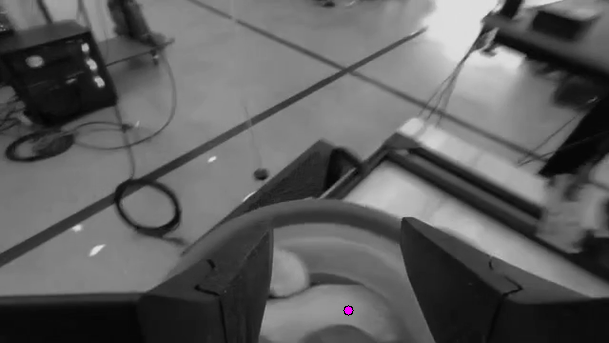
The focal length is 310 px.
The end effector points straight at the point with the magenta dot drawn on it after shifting one inch right and four inches down.
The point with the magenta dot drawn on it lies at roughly eight inches from the camera.
